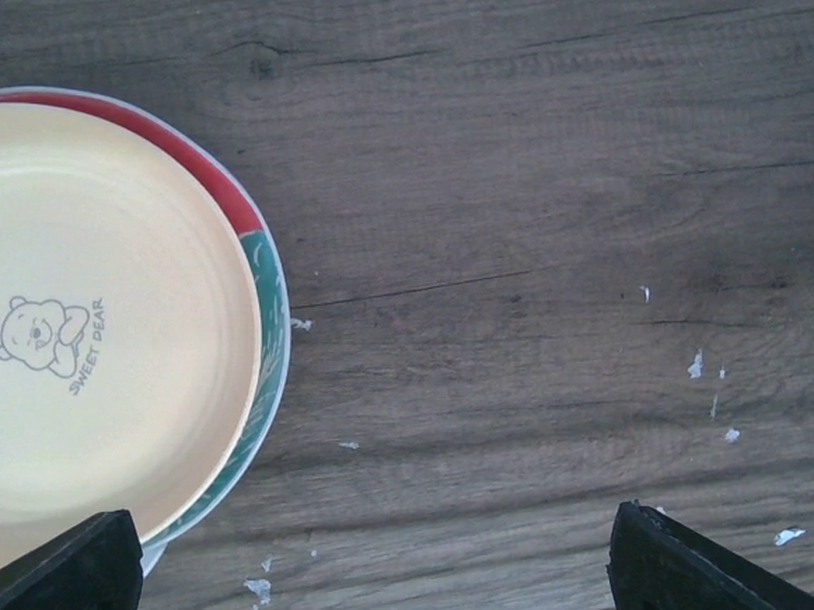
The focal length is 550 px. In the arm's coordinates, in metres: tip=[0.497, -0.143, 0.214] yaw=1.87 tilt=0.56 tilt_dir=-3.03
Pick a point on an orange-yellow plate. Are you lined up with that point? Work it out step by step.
Orange-yellow plate: at (73, 338)
Where the gripper would land: (332, 449)
Error right in the image ~ -0.121 m
Error up in the image ~ 0.055 m
Image right, in the arm's axes = (cos(yaw), sin(yaw)) = (cos(1.87), sin(1.87)) = (-0.295, 0.956)
Image up, in the arm's axes = (-sin(yaw), cos(yaw)) = (-0.956, -0.295)
Move = error right * image right + error up * image up = -0.121 * (-0.295, 0.956) + 0.055 * (-0.956, -0.295) = (-0.017, -0.132) m
New position = tip + move = (0.497, -0.143) + (-0.017, -0.132) = (0.480, -0.275) m
Distance to move = sqrt((-0.017)**2 + (-0.132)**2) = 0.133 m
Lined up (within 0.02 m)? 0.133 >= 0.02, so no
